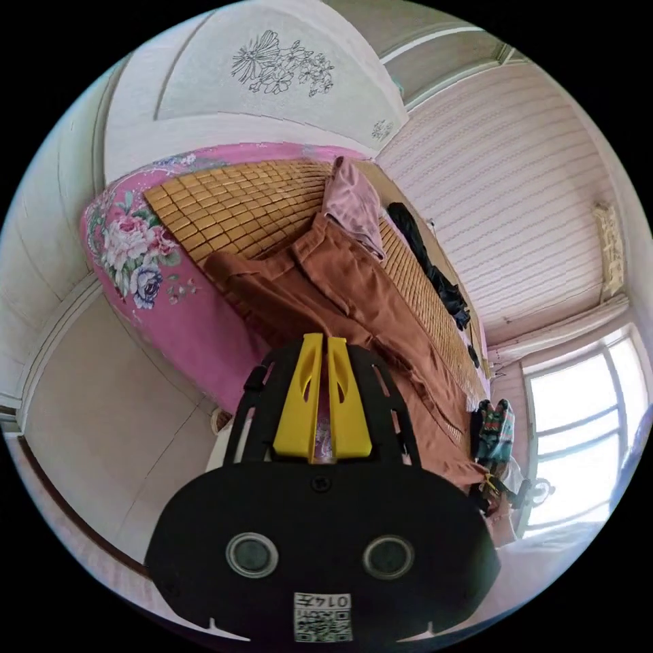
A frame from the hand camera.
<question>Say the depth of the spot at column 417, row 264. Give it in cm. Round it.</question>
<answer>Approximately 86 cm.</answer>
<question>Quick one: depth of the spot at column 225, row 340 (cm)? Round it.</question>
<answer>The camera is 26 cm from the spot at column 225, row 340.</answer>
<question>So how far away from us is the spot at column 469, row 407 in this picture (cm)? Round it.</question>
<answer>It's 85 cm away.</answer>
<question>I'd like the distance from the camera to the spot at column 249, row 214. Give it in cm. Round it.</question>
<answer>Somewhere near 33 cm.</answer>
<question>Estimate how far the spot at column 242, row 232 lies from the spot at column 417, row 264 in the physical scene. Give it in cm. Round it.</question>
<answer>About 83 cm, straight-line.</answer>
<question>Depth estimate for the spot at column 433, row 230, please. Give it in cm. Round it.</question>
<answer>The spot at column 433, row 230 sits about 154 cm away.</answer>
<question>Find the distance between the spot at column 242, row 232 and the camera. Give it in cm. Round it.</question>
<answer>31 cm.</answer>
